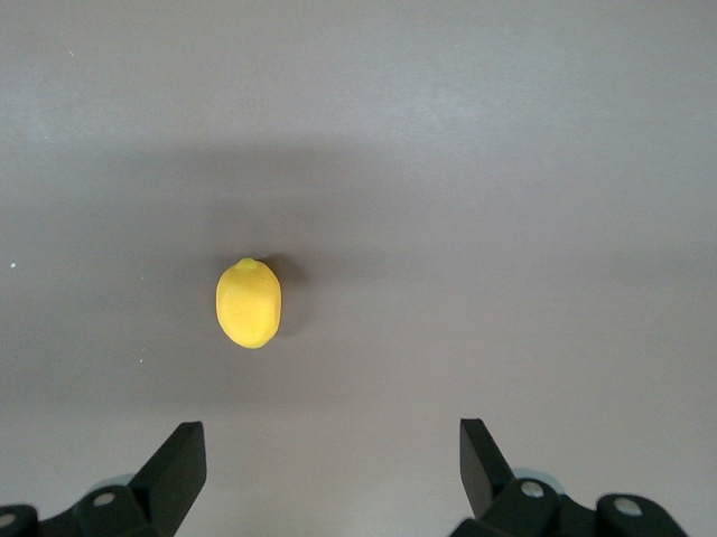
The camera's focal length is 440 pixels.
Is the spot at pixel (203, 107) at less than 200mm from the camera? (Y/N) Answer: N
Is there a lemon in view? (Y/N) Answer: Y
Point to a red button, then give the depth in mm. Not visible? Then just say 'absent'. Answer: absent
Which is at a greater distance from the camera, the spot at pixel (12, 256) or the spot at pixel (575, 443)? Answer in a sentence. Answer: The spot at pixel (575, 443) lies farther out.
